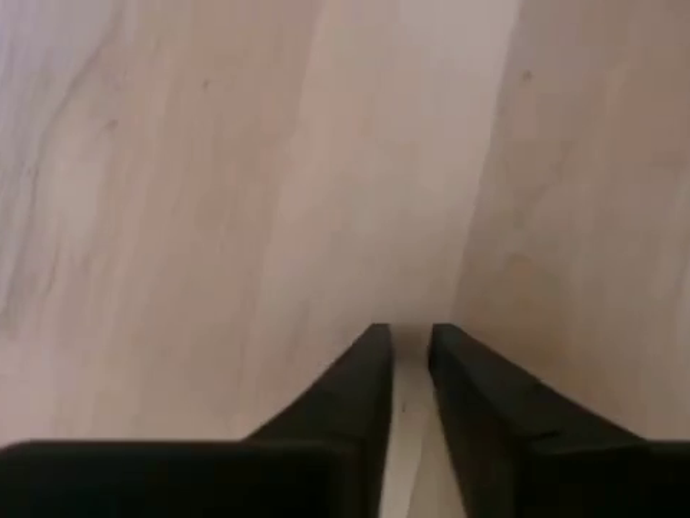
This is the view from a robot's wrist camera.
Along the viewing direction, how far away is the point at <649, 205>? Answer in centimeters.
9.1 cm.

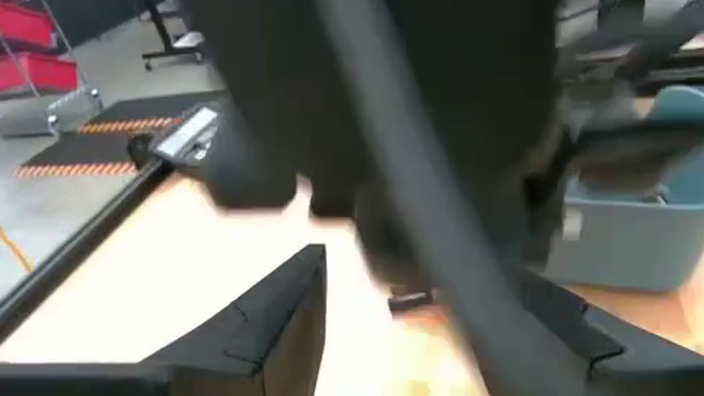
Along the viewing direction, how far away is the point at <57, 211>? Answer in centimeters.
252.7 cm.

